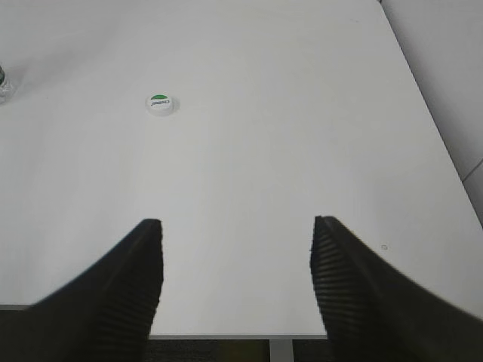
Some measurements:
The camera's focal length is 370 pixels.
Before grasping the cap at <161, 104>, does the gripper need to go left? Write 1 for yes and 0 for no.
Answer: 1
What is the projected distance from the fingertips to the cap at <161, 104> along the approach direction? [inches]
Answer: 15
